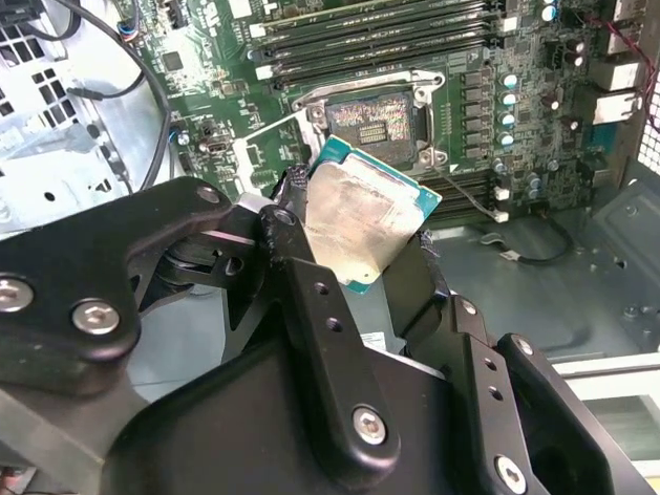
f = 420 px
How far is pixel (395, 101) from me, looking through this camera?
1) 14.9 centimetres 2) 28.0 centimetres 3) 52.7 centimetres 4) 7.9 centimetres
2)
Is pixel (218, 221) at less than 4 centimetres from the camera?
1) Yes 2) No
2)
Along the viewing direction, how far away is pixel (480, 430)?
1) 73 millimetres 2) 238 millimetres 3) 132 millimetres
1)
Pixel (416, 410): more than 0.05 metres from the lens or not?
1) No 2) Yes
2)
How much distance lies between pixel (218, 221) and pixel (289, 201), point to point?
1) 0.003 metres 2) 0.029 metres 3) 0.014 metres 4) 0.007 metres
2)
